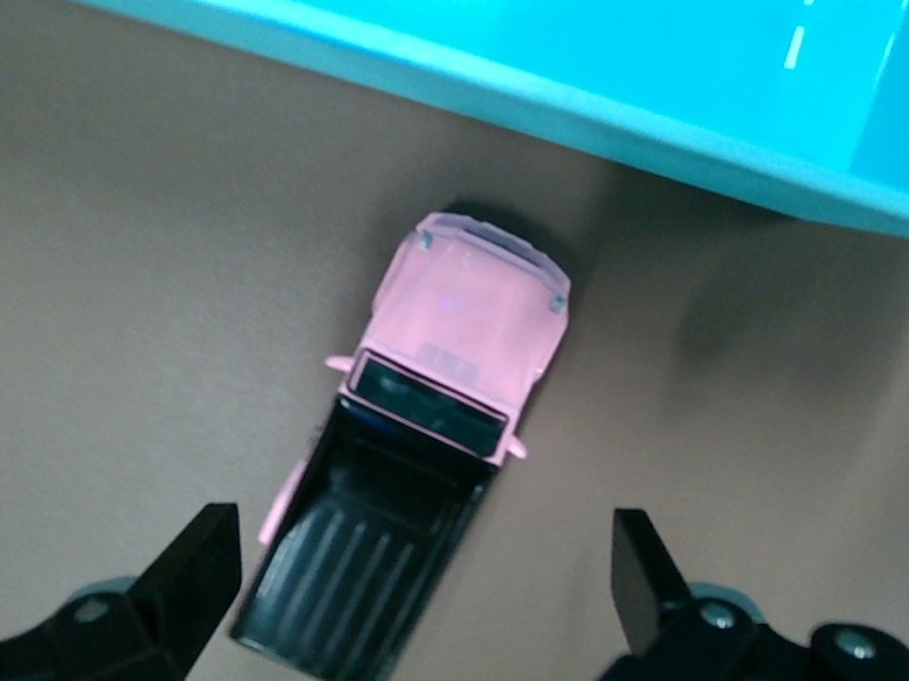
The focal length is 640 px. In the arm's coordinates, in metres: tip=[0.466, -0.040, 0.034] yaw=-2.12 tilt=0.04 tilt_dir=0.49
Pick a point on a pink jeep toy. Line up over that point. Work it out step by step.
Pink jeep toy: at (420, 460)
Going straight down, the gripper lands at: (431, 520)
Error right in the image ≈ -0.002 m
Error up in the image ≈ 0.017 m
Image right, in the arm's axes = (cos(yaw), sin(yaw)) = (cos(-2.12), sin(-2.12)) = (-0.522, -0.853)
Image up, in the arm's axes = (-sin(yaw), cos(yaw)) = (0.853, -0.522)
Move = error right × image right + error up × image up = -0.002 × (-0.522, -0.853) + 0.017 × (0.853, -0.522) = (0.016, -0.007) m
New position = tip + move = (0.466, -0.040) + (0.016, -0.007) = (0.482, -0.047) m
Length of the move = √(0.016² + (-0.007)²) = 0.017 m
Lined up already (within 0.02 m)? 0.017 < 0.02, so yes
